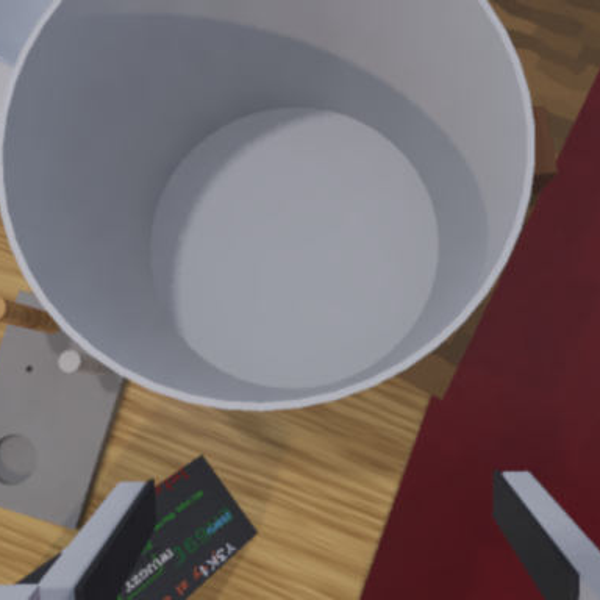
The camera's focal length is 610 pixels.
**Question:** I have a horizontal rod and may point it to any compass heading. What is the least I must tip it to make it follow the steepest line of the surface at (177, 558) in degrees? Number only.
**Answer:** 47

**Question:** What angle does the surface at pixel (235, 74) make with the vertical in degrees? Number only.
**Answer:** 4

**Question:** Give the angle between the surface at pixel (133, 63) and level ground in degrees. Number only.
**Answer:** 88

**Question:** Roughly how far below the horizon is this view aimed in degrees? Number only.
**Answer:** 80

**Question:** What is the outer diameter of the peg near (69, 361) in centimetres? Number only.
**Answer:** 1.1

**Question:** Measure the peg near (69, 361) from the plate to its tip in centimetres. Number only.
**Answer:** 4.5

